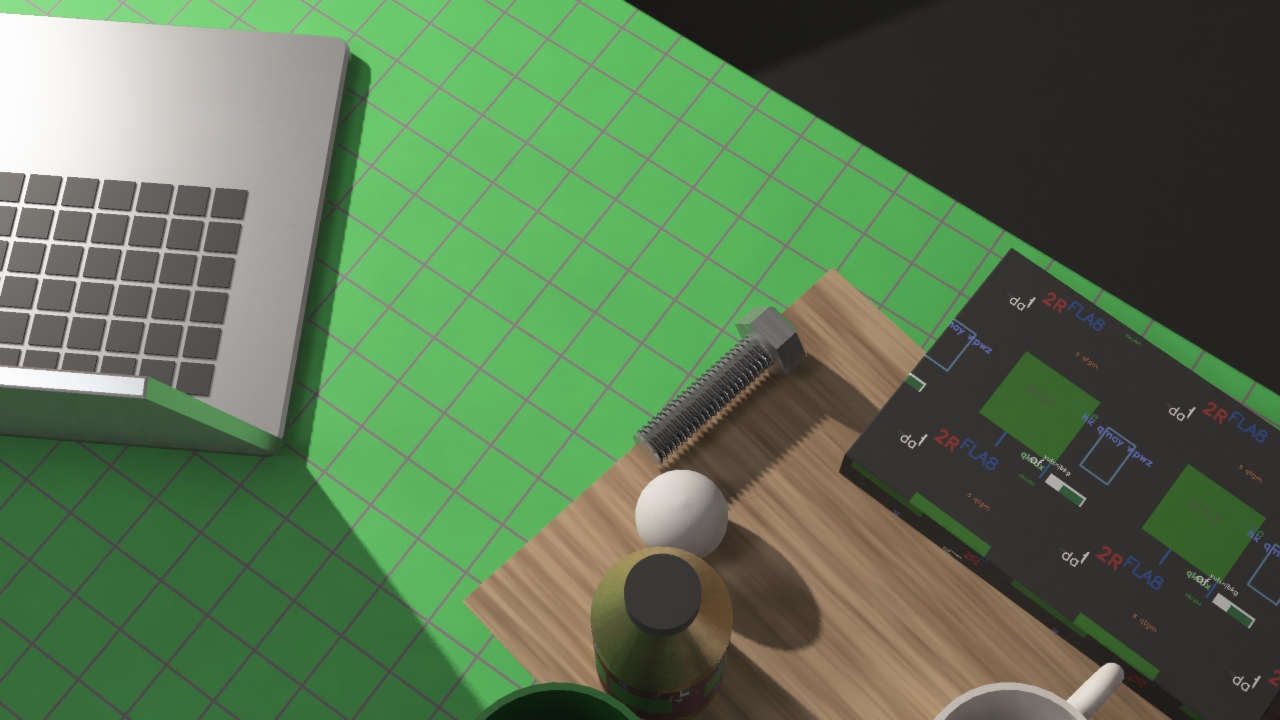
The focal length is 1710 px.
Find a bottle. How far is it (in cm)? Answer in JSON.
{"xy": [661, 633], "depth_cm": 66.3}
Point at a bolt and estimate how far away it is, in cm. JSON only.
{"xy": [724, 381], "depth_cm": 81.1}
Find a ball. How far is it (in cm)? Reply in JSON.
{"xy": [682, 513], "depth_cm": 76.7}
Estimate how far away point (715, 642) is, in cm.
68.8
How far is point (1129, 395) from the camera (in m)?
0.80
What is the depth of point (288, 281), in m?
0.85
